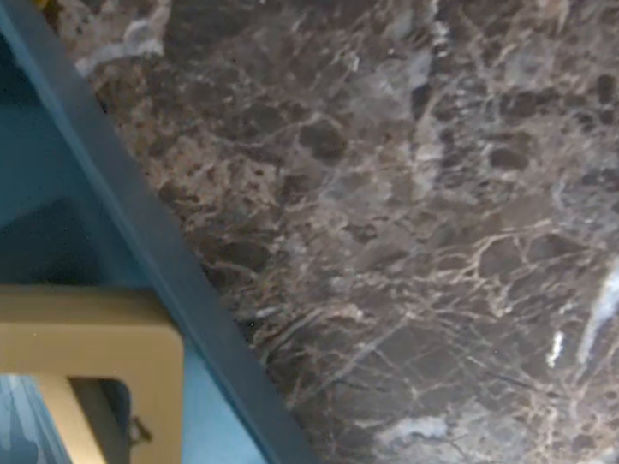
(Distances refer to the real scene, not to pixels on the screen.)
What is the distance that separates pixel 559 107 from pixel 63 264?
0.379 ft

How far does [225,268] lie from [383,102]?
0.163 feet

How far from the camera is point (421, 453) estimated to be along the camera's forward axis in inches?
5.83

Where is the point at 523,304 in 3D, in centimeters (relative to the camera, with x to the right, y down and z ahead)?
(4.6, 1.6, 15.0)

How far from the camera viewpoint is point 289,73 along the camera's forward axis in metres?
0.138

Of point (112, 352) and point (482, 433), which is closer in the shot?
point (112, 352)

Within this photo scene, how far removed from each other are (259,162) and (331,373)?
0.050m

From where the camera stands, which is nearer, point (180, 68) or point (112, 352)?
point (112, 352)

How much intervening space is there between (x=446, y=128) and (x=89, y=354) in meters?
0.101

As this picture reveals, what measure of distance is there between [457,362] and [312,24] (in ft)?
0.262

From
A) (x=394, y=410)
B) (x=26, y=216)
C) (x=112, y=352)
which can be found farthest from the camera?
(x=394, y=410)

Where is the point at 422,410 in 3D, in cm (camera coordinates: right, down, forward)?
(2.5, 4.0, 14.8)

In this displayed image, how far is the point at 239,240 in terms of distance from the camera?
0.138 metres

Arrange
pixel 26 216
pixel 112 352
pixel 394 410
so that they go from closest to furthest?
pixel 112 352 → pixel 26 216 → pixel 394 410

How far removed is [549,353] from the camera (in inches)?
5.97

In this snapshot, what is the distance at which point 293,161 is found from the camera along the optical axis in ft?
0.457

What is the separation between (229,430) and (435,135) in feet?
0.260

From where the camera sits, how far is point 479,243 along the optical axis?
0.484 feet

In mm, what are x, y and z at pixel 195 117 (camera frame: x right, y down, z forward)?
(-27, -25, 135)

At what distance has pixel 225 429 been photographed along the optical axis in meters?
0.139

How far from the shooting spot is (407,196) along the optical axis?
144mm

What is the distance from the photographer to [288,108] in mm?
139

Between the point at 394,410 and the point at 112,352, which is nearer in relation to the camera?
the point at 112,352
